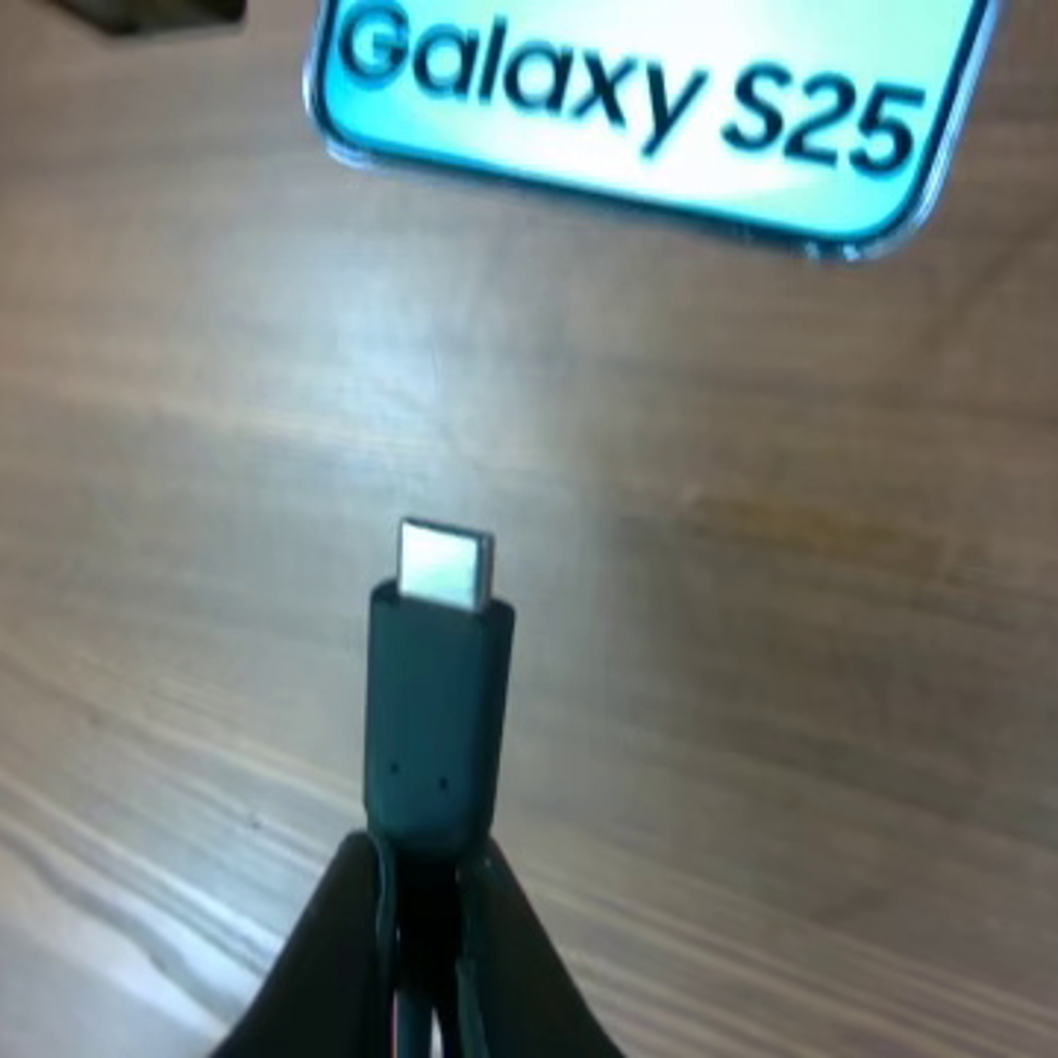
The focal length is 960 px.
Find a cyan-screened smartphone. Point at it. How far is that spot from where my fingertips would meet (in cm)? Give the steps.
Where the fingertips would meet: pixel (420, 876), depth ≈ 9.5 cm
Cyan-screened smartphone: pixel (756, 116), depth ≈ 10.0 cm
Ahead = object depth − fingertip depth = 10.0 − 9.5 = 0.5 cm
Right of the fingertips ≈ 3.5 cm
Down from the fingertips ≈ -7.8 cm
Straight-line distance = √(ahead² + right² + down²) = √(0.5² + 3.5² + (-7.8)²) = 8.6 cm
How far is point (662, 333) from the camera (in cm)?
36.9
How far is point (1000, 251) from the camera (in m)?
0.321
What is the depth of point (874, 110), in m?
0.097
